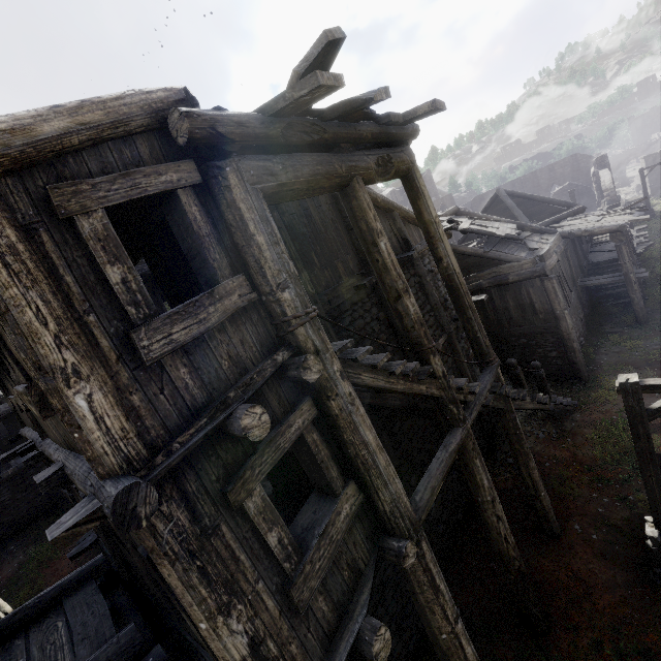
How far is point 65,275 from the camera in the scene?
8.43ft

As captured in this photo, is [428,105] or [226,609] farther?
[428,105]

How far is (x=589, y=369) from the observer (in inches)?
564

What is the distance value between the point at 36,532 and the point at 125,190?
17853 millimetres

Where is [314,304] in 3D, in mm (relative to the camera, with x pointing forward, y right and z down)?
(6914, -335, -551)

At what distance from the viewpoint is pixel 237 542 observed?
3064mm

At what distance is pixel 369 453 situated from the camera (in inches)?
164

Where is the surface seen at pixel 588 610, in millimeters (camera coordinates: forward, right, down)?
(6957, 5424, 5903)

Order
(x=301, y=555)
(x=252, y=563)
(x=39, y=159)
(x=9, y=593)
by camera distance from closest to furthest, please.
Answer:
(x=39, y=159) → (x=252, y=563) → (x=301, y=555) → (x=9, y=593)

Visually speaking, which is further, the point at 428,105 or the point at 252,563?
the point at 428,105

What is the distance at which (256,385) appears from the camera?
3361mm

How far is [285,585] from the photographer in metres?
3.26

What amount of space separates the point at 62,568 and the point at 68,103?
1549cm

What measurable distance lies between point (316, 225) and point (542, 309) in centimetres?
1130

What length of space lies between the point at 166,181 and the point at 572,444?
13.5 metres

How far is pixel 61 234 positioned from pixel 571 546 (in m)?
11.7

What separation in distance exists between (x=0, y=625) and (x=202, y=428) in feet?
16.4

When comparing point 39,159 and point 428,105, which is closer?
point 39,159

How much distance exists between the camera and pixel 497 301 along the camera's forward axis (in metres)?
14.9

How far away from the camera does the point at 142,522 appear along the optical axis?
90.0 inches

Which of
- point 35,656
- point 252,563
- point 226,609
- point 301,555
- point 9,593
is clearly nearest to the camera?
point 226,609

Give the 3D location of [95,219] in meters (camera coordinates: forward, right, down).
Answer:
(2.70, -1.92, -0.91)

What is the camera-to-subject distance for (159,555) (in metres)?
2.62
